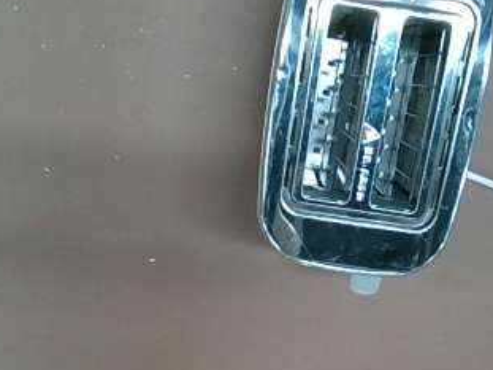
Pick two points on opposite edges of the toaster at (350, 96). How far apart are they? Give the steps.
True span ≈ 15.4 cm
Edge pixels: (270, 82), (479, 119)
Span in pixels = sqrt((479 - 270)^2 + (119 - 82)^2) = 212 px
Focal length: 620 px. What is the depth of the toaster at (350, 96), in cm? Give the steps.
Depth = focal length * true span / span in pixels = 620 * 15.4 / 212 = 45.0 cm
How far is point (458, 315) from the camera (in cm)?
67.7
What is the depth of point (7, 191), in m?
0.633
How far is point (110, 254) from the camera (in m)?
0.654
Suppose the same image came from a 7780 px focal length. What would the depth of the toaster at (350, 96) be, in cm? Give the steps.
Depth = focal length * true span / span in pixels = 7780 * 15.4 / 212 = 565.2 cm
